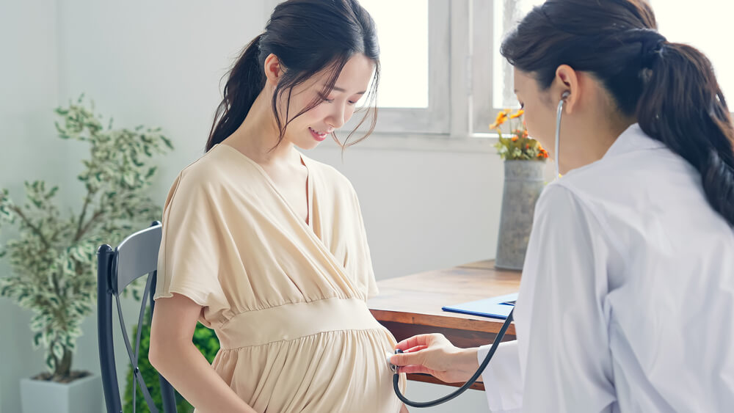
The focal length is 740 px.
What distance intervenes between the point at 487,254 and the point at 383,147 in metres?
0.53

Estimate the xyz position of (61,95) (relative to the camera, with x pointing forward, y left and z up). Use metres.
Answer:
(3.24, 1.33, 0.48)

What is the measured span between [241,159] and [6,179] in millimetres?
2163

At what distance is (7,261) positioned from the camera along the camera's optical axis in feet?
9.96

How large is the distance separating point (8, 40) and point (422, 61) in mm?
1692

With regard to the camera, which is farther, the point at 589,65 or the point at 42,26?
the point at 42,26

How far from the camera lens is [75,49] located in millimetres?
3191

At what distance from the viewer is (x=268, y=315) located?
1.20m

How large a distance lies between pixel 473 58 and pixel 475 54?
2 centimetres

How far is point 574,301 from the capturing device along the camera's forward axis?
2.60 feet

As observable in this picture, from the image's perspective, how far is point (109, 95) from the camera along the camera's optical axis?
313 centimetres

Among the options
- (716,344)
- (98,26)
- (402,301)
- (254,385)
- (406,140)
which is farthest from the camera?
(98,26)

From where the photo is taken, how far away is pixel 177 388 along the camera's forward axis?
1.15 m

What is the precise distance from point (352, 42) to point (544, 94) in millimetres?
408

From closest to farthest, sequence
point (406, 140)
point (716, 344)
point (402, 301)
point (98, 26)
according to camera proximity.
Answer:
point (716, 344)
point (402, 301)
point (406, 140)
point (98, 26)

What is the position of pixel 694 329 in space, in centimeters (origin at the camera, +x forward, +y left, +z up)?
(81, -36, -13)

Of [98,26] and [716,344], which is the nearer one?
[716,344]

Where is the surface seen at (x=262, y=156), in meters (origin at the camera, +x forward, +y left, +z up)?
(1.32, 0.19, 0.09)

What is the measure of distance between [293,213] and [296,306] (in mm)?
160

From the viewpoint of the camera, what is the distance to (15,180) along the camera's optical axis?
121 inches

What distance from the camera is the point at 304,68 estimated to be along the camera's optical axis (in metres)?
1.24

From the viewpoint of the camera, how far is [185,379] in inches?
44.6

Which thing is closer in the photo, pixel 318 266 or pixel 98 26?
pixel 318 266
